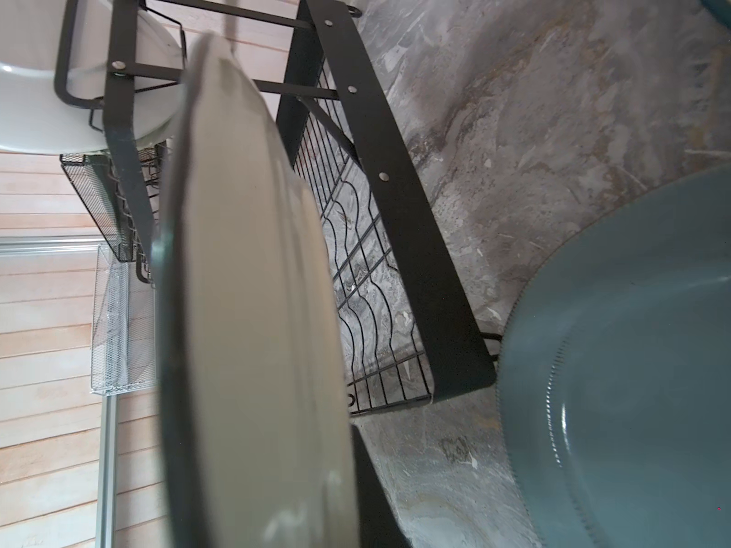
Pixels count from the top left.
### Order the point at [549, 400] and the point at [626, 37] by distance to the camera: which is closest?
the point at [626, 37]

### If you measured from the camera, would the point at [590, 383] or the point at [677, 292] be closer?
the point at [677, 292]

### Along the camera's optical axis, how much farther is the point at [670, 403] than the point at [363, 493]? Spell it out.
nine centimetres

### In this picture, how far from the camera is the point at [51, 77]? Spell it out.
seventeen centimetres

